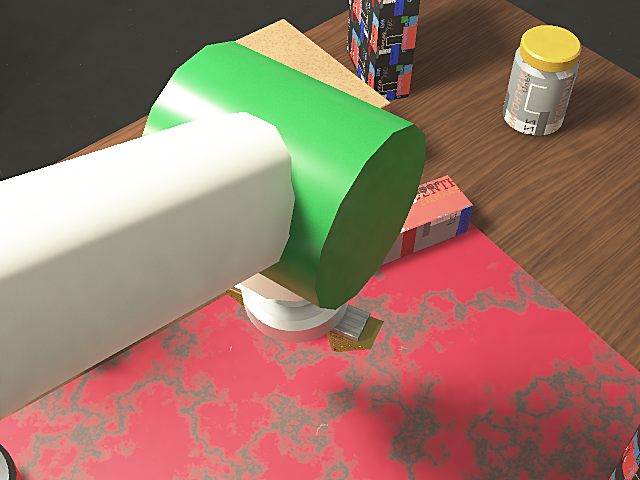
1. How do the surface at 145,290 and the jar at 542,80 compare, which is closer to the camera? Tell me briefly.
The surface at 145,290 is closer.
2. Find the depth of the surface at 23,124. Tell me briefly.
About 82.5 inches.
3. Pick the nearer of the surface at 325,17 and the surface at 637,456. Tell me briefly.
The surface at 637,456 is the nearer one.
